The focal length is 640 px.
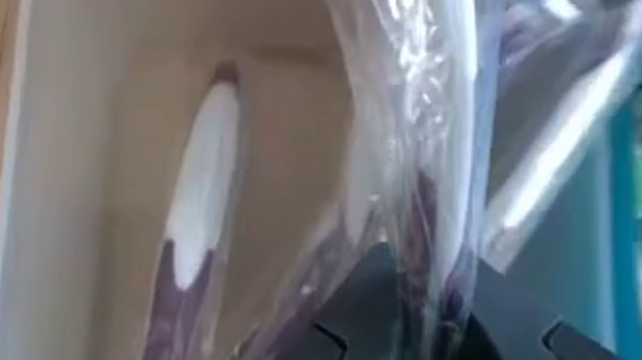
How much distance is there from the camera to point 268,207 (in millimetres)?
194

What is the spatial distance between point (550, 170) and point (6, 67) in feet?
0.503

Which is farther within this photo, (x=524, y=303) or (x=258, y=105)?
(x=258, y=105)

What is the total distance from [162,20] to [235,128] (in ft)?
0.118

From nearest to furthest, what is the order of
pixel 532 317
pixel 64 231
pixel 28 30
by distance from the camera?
pixel 532 317, pixel 28 30, pixel 64 231

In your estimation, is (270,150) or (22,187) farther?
(270,150)

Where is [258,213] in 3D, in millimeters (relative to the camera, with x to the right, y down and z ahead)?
(-18, 10, 193)

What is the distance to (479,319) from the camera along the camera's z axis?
0.074m

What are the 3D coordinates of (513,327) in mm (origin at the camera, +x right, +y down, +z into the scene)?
(22, 17, 72)

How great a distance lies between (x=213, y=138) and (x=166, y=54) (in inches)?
1.47

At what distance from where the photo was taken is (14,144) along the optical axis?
0.402 ft

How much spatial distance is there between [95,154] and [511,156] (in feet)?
0.389

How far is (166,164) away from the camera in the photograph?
0.626ft

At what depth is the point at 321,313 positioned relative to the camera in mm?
78

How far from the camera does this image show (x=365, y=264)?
0.094 m

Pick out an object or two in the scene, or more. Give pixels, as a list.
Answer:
- wrapped toothbrush (408,60)
- clear bin (56,38)

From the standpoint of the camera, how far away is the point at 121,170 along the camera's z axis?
18.9cm

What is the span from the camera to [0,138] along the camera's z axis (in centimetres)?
18.6
